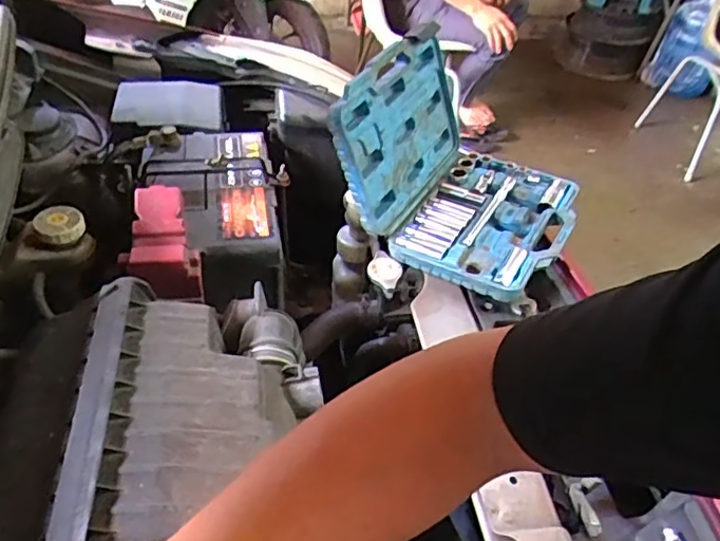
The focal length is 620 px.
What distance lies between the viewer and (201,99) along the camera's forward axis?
35.37 inches

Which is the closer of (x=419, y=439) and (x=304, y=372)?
(x=419, y=439)

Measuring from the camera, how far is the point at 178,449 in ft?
1.52

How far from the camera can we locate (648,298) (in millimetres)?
293

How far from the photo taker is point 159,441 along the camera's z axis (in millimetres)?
464

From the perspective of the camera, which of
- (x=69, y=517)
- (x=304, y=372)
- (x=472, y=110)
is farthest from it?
(x=472, y=110)

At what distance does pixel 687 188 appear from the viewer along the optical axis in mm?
2559

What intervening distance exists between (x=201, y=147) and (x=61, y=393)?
0.43m

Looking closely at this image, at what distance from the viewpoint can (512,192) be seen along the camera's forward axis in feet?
2.84

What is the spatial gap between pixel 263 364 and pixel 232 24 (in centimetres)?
168.4

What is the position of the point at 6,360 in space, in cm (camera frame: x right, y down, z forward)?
(-35.0, 8.9, 61.2)

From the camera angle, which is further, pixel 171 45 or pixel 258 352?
pixel 171 45

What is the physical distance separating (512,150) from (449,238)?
6.734 ft

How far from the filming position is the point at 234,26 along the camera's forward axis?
1.99m

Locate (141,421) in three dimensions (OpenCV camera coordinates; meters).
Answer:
(-0.167, 0.115, 0.473)

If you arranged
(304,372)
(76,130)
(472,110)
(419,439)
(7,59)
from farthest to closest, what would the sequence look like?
(472,110) → (76,130) → (7,59) → (304,372) → (419,439)

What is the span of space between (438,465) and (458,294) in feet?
1.44

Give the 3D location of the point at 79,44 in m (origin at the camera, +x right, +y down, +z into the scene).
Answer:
(-0.415, -0.334, 0.913)

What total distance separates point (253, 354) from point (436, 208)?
361 mm

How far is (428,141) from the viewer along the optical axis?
0.86 m

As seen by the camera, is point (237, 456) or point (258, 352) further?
point (258, 352)

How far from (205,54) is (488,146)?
1774mm

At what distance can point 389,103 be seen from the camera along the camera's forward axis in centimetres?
77.1
